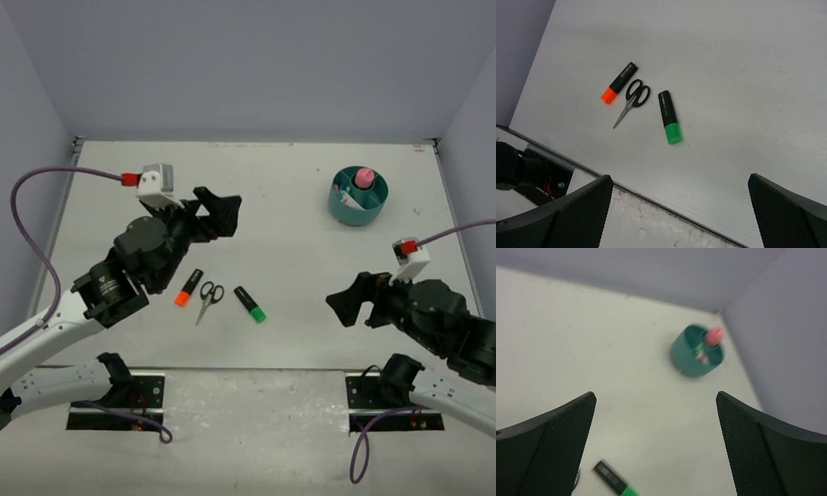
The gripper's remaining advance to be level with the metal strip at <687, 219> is 7.1 cm.
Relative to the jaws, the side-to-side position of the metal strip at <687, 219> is 1.0 cm to the right.
